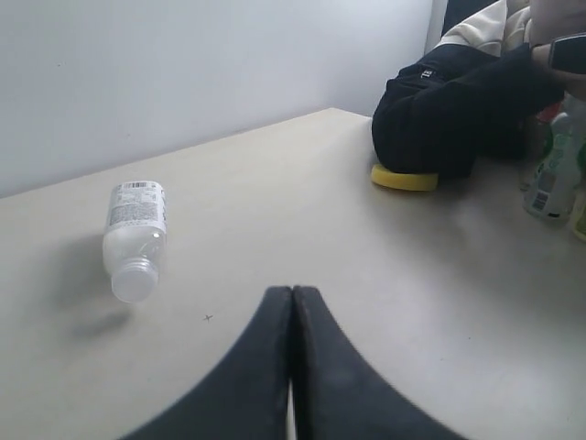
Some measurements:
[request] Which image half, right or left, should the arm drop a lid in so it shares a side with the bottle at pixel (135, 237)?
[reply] left
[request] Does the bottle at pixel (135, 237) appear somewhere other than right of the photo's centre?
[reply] yes
